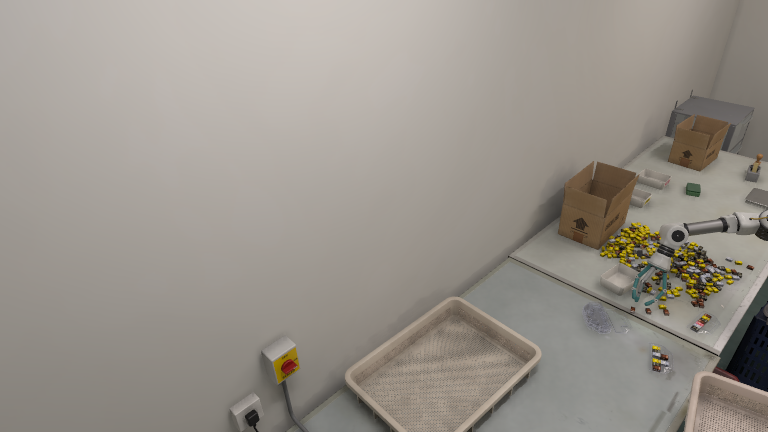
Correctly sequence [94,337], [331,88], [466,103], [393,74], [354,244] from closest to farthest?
[94,337] → [331,88] → [393,74] → [354,244] → [466,103]

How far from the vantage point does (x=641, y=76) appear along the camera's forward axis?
283.1cm

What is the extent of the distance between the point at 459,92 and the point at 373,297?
2.546 ft

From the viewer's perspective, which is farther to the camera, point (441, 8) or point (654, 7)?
point (654, 7)

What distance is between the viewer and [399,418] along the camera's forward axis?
1691mm

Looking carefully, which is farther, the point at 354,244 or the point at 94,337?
the point at 354,244

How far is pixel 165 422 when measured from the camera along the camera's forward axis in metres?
1.35

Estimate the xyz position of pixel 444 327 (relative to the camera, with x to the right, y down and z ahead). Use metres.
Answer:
(0.243, 0.448, 2.030)

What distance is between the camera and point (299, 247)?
4.789ft

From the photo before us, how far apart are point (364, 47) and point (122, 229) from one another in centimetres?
75.2

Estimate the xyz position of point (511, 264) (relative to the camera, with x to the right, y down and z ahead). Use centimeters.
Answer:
(59.3, 22.5, 234.7)

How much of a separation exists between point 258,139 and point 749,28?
13.039ft

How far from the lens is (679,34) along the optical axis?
301.0cm

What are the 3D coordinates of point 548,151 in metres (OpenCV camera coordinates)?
(0.769, -0.301, 2.359)

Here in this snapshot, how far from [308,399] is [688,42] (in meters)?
3.12

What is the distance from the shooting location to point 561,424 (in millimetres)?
1646

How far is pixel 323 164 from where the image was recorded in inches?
55.40

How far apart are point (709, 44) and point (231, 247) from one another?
3.67m

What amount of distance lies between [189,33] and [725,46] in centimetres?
414.6

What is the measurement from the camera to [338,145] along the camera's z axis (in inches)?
55.92

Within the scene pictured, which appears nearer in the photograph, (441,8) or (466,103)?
(441,8)

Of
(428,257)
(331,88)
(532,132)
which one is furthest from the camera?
(532,132)

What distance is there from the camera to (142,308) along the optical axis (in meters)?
1.18
